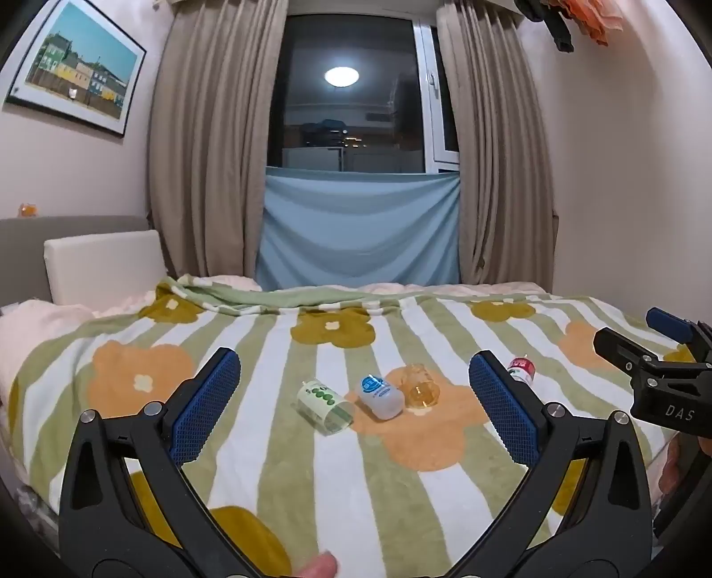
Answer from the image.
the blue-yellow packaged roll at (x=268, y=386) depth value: not in view
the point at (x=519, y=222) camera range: 125 cm
